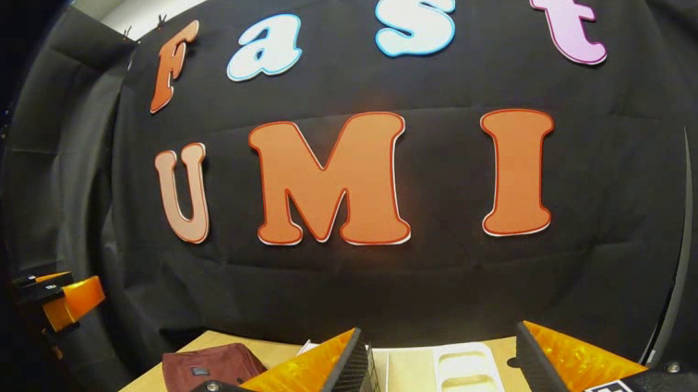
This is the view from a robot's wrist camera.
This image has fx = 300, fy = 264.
- What's the camera depth reading for point (404, 216) in centimeters? Reply in plain English.
- Seen from the camera, point (404, 216) lies at a depth of 60.7 cm.
- If I'm looking through this camera, how far away is point (556, 187) in centimeters? Reply in plain English.
- Along the camera's viewing axis, point (556, 187) is 52.4 cm out.
- What's the depth of point (676, 245) in this frame in centimeters? Reply in plain English.
- The z-distance from the camera to point (676, 245) is 42.2 cm.
- What is the depth value of point (331, 155) in centimeters? Reply in plain English.
- From the viewpoint of this photo, point (331, 155) is 62.1 cm away.
- Which one is more distant from the lens: point (601, 166) or point (403, 347)? Reply in plain English.
- Comparing point (403, 347) and point (601, 166), the more distant object is point (403, 347).
- For this image, determine the depth of point (506, 119). I need it in centimeters. Reply in plain English.
- The camera sees point (506, 119) at a depth of 52.7 cm.
- What is the distance between point (404, 216) and point (331, 155), measured point to point in centimeters? Reply in plain English.
- In the real scene, point (404, 216) and point (331, 155) are separated by 21.1 cm, point to point.
